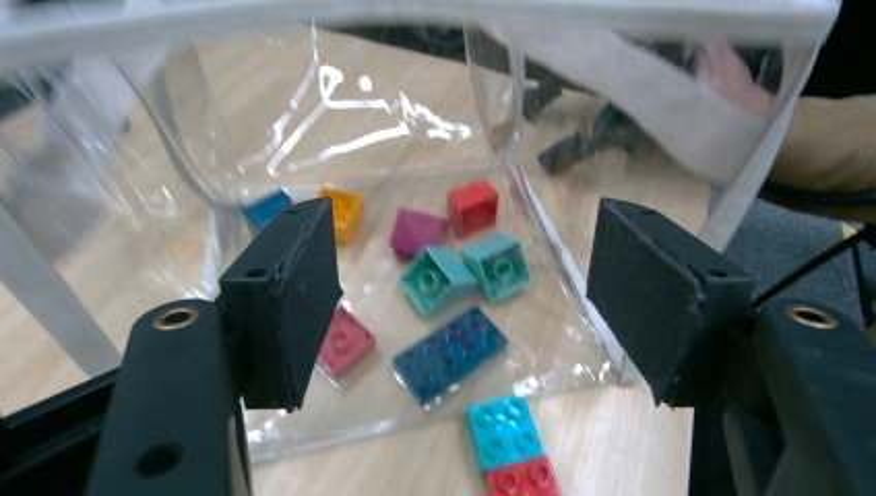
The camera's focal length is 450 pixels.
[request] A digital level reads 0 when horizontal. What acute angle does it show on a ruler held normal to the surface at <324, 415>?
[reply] 90 deg
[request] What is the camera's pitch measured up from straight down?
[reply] 37 deg
